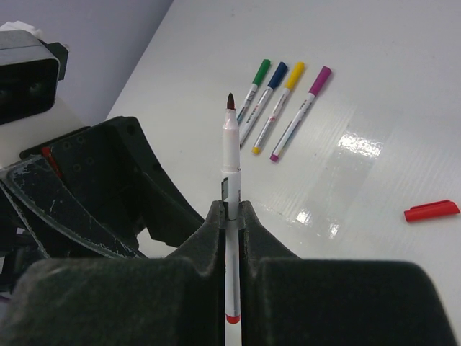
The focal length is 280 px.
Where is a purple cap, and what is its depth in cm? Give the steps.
Pixel: (325, 72)
Opposite edges: (313, 93), (328, 68)
Apparent span = sqrt((328 - 313)^2 + (93 - 68)^2) = 29 px
True span: about 3.8 cm
Depth = focal length * true span / apparent span = 280 * 3.8 / 29 = 36.7 cm
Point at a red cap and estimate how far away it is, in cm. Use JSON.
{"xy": [442, 208], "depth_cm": 25.1}
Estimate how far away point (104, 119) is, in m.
0.697
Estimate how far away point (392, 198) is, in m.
0.283
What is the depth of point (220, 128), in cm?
44.6
